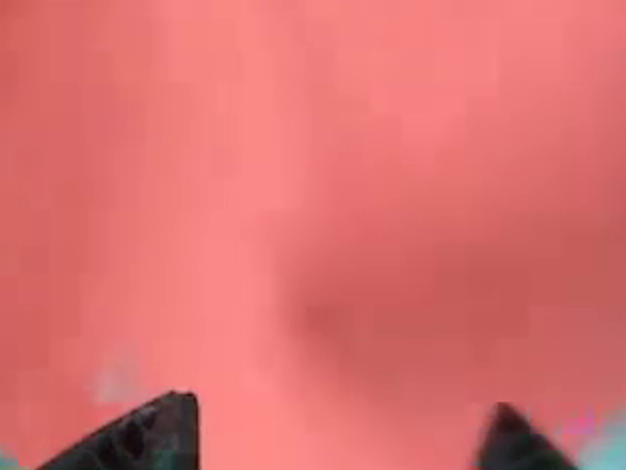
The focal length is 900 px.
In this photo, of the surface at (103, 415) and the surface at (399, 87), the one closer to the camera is the surface at (399, 87).
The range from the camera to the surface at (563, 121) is 7 in.
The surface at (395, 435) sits 8 in from the camera.
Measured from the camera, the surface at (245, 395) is 7 in away.
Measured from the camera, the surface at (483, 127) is 7 in away.
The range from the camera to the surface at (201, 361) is 7 in.
